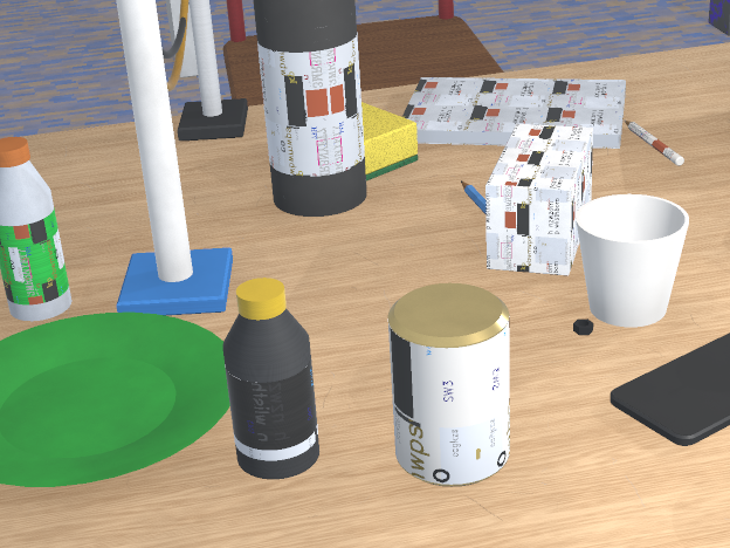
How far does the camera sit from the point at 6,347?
3.158 feet

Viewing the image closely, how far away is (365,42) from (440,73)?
0.215 metres

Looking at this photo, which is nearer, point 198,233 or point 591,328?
point 591,328

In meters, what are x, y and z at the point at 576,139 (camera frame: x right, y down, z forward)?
(0.178, -0.113, 1.089)

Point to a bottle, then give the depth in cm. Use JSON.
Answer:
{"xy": [26, 234], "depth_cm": 98.9}

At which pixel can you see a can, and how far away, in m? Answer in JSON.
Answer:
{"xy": [450, 383], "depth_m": 0.766}

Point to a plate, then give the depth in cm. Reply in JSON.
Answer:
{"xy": [80, 399], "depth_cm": 91.2}

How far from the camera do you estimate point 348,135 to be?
1140mm

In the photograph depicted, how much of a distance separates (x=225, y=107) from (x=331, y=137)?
286 mm

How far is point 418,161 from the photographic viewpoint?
49.67 inches

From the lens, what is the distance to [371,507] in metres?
0.794

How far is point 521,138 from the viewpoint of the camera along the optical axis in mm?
1099

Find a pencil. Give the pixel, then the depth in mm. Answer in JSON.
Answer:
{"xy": [655, 143], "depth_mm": 1247}

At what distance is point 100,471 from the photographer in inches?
32.27

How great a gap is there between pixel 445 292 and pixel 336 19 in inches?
14.59

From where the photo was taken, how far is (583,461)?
32.42 inches

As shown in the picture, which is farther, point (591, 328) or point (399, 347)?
point (591, 328)

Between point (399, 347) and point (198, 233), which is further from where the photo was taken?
point (198, 233)

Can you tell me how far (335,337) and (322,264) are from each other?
0.400 ft

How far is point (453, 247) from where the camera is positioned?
1.095m

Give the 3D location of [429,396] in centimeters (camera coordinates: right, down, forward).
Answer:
(3.9, 7.4, 77.4)
